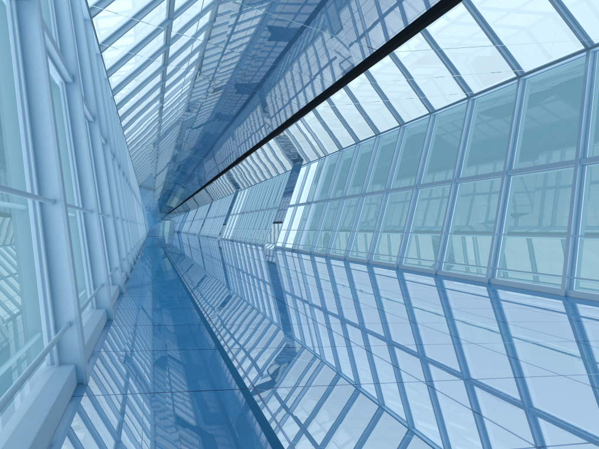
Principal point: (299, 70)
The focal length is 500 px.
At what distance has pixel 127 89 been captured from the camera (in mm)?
13575

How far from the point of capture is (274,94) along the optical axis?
36.1 ft

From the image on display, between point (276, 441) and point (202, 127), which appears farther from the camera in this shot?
point (202, 127)

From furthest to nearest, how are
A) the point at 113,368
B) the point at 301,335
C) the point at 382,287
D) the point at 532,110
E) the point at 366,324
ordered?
1. the point at 532,110
2. the point at 382,287
3. the point at 366,324
4. the point at 301,335
5. the point at 113,368

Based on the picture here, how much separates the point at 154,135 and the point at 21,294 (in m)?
6.72

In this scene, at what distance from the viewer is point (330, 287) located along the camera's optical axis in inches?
310

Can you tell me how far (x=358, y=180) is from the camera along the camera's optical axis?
38.2 metres

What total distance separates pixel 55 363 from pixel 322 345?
55330 millimetres

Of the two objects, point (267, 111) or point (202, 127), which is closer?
point (267, 111)

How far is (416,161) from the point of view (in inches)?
1547

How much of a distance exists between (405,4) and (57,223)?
4693 millimetres

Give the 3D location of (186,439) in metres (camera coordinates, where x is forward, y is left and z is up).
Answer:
(2.01, 0.46, -1.50)

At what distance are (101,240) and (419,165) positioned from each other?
11403 millimetres

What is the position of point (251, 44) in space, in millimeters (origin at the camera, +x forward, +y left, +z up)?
(8612, 829, 454)

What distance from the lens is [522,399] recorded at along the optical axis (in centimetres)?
268

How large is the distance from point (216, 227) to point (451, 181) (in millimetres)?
45861

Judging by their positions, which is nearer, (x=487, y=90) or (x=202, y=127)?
(x=487, y=90)

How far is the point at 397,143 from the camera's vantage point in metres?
16.9

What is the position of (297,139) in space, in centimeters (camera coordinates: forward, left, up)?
(1650, 7, -231)

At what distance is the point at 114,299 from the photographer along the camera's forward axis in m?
5.53

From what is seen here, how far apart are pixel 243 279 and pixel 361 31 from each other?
15.9ft

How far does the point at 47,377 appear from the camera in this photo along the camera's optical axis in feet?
156

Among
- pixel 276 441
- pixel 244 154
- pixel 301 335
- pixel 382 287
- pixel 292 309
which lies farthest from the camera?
pixel 244 154
